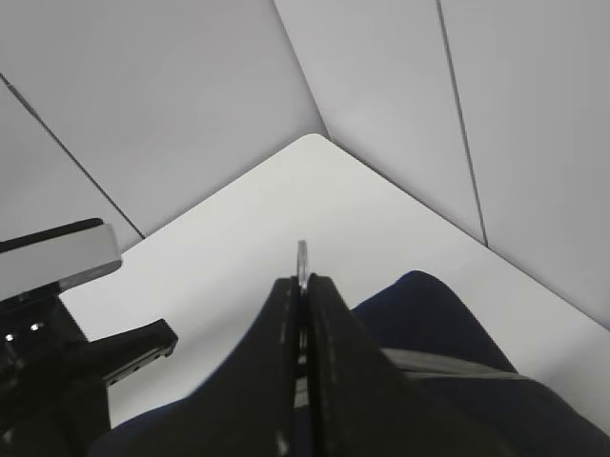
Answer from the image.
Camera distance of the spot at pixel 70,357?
10.4 inches
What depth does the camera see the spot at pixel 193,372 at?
20.9 inches
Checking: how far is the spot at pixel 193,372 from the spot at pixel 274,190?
12.5 inches
